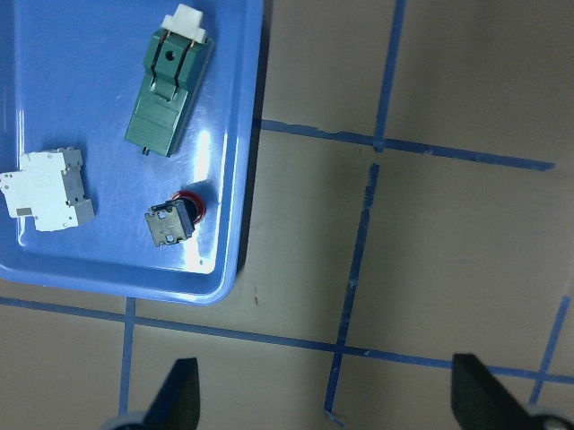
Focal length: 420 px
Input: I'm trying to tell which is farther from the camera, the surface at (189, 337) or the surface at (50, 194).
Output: The surface at (189, 337)
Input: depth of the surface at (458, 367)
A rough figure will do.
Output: About 0.14 m
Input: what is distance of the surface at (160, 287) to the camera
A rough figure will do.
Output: About 0.44 m
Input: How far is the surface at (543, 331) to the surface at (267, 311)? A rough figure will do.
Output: About 0.32 m
